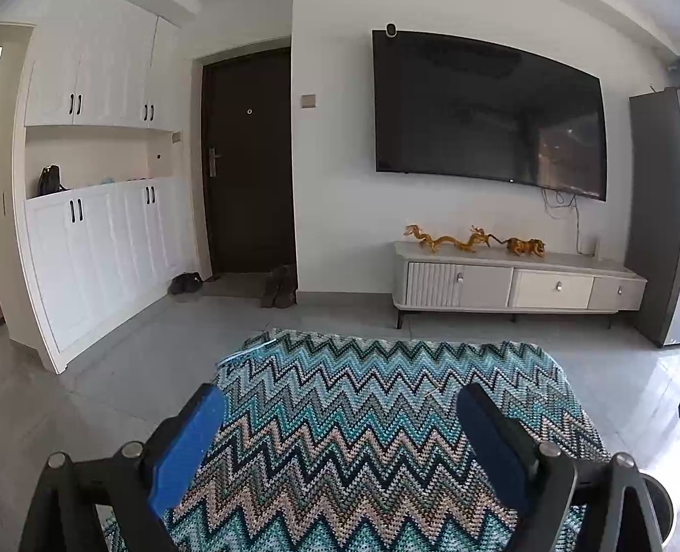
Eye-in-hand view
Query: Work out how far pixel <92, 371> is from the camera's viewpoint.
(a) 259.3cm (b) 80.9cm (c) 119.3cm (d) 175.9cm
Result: c
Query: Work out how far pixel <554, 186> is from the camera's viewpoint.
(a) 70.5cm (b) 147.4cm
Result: b
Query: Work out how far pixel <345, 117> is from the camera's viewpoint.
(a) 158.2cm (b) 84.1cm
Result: a
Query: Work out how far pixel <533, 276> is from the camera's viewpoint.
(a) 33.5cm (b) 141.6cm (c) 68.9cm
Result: b
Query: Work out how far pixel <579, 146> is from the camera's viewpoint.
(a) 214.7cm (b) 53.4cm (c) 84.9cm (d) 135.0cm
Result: d
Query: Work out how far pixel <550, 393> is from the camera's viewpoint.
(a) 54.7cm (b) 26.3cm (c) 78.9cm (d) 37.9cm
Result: d
